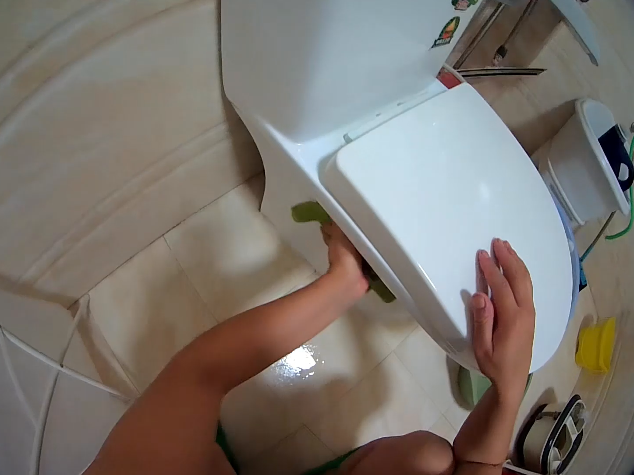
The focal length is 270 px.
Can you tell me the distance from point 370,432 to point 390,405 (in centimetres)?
9.4

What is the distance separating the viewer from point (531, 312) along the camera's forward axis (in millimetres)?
211

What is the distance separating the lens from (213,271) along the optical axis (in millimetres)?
605

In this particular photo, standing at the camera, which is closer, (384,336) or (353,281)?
(353,281)

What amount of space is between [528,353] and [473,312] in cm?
9.3

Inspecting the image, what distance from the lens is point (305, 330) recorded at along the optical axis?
0.316m

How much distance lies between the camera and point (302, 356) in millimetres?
583

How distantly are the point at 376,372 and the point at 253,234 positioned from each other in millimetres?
479

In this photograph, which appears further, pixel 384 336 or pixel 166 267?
pixel 384 336

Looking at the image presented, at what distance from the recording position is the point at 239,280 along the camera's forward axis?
24.14 inches

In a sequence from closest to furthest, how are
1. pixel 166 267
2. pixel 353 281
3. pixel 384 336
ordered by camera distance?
pixel 353 281 < pixel 166 267 < pixel 384 336

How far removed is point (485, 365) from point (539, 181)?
33.9cm

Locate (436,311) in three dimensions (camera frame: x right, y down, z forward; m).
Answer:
(0.125, 0.077, 0.255)

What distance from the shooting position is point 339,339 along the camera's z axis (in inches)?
24.36

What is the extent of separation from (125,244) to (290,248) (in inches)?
15.95

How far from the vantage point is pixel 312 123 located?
296 mm

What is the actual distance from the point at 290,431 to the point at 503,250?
596mm

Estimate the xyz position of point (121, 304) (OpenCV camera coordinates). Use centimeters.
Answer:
(-47.4, 17.0, 51.8)

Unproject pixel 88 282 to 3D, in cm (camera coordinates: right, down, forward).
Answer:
(-55.9, 11.6, 48.0)

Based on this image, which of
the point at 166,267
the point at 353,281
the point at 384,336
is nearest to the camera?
the point at 353,281

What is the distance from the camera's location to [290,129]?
0.295 metres

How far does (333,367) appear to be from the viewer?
0.599 meters
